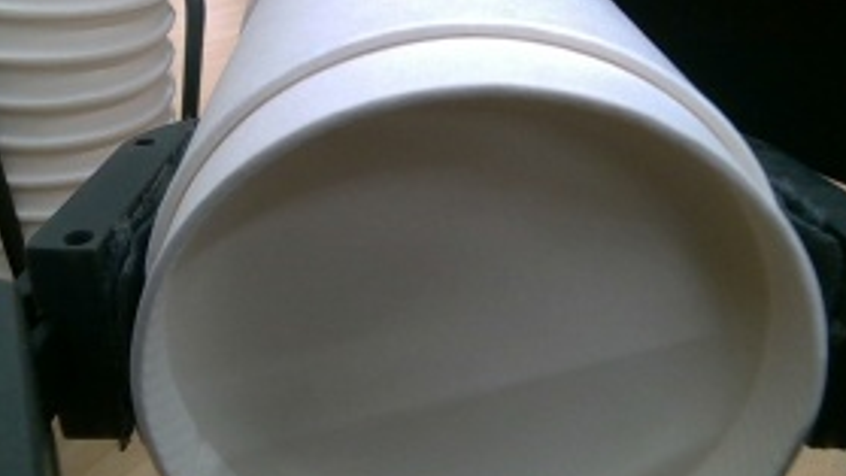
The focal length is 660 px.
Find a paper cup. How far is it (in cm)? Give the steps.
Position in the image: (480, 313)
Edges: (168, 195), (771, 195)
Span in pixels = 771 − 168 = 603 px
Real span ≈ 5.8 cm
Depth = focal length × real span ÷ span in pixels = 660 × 5.8 ÷ 603 = 6.3 cm
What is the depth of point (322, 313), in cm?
6.9
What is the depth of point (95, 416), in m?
0.08
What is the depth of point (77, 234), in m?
0.07
